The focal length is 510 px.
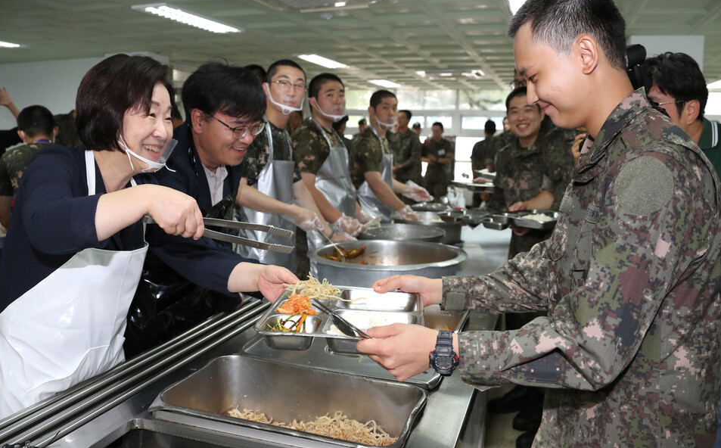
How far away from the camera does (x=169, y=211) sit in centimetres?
115

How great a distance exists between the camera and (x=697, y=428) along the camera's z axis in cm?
105

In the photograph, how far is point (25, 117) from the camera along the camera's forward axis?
4.04m

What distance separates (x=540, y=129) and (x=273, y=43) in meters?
6.14

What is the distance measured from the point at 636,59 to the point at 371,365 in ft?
3.55

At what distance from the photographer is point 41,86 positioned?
34.3ft

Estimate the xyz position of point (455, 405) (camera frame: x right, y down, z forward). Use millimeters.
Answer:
(231, 443, 1254)

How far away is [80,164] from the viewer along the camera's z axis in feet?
4.43

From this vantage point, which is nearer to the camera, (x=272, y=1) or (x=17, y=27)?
(x=272, y=1)

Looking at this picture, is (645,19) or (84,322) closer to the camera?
(84,322)

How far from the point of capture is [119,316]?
1.35m

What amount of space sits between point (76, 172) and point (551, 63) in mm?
1174

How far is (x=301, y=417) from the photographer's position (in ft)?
4.62

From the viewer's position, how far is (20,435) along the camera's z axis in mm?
1032

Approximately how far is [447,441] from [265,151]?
2.36 metres

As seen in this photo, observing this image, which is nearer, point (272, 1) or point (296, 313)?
point (296, 313)

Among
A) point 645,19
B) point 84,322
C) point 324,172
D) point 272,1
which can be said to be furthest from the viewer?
point 645,19

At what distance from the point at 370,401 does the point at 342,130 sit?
16.3ft

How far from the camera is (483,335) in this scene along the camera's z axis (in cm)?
101

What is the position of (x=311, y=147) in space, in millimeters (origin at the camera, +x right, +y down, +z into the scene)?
(-353, -546, 3674)

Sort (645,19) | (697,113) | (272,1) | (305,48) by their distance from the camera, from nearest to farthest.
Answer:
(697,113) < (272,1) < (645,19) < (305,48)

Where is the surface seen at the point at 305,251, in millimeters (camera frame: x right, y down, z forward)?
(-382, 191, 3540)

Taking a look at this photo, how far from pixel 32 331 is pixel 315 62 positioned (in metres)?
9.86
